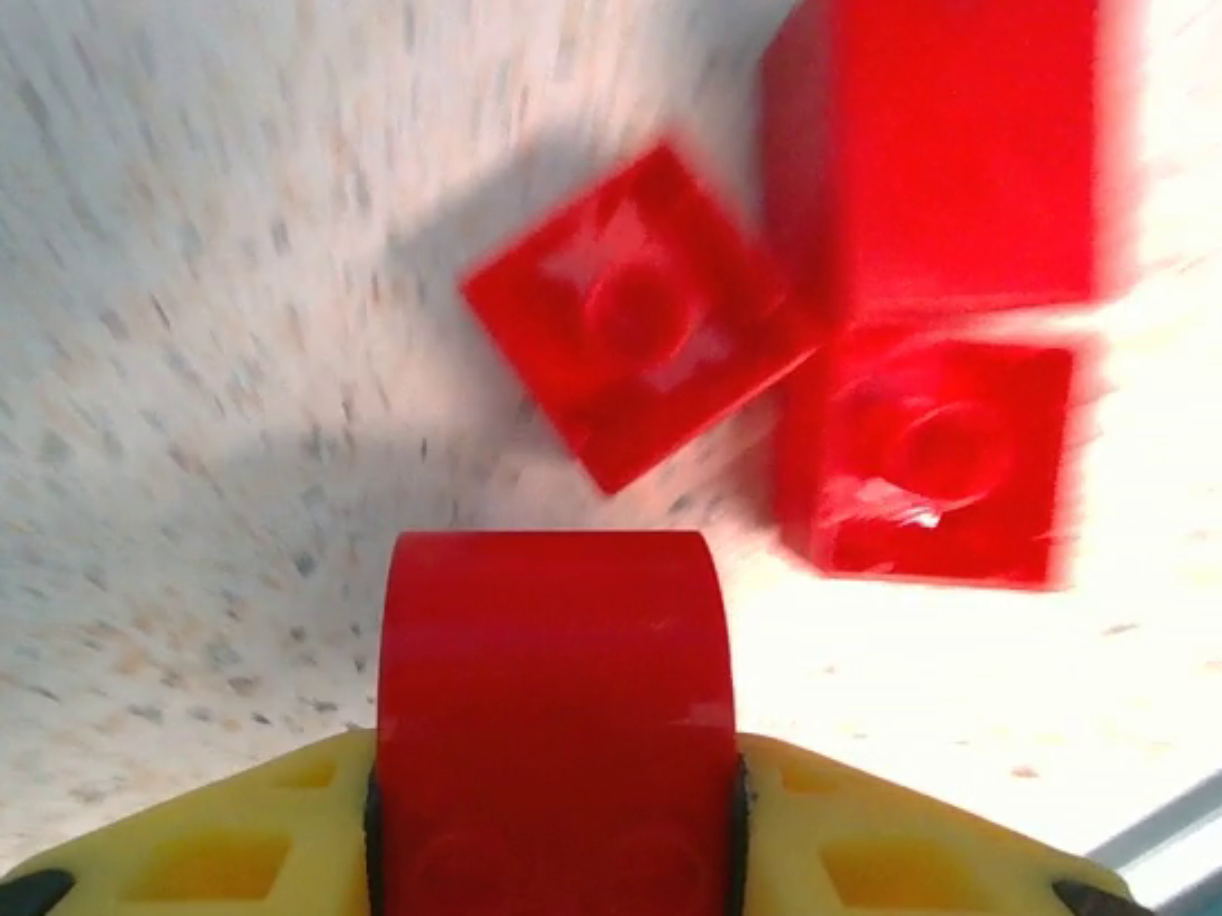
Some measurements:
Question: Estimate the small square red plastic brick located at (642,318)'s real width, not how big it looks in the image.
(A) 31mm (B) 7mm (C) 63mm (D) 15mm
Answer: (A)

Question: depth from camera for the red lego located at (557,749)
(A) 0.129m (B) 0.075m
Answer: (B)

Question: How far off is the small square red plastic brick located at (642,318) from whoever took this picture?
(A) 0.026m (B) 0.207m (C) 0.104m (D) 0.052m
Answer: (C)

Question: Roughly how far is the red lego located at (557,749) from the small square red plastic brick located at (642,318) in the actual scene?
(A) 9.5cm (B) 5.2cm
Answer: (B)

